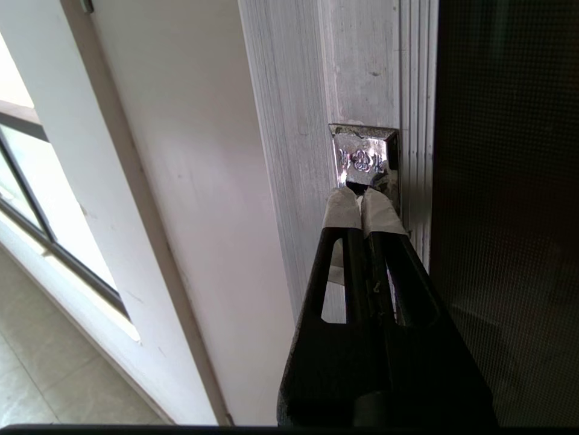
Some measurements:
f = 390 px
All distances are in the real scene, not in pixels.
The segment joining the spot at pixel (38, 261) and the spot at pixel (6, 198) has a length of 2.2 ft.
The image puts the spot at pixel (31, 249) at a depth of 7.7 ft.
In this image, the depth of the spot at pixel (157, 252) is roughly 2.8 ft.
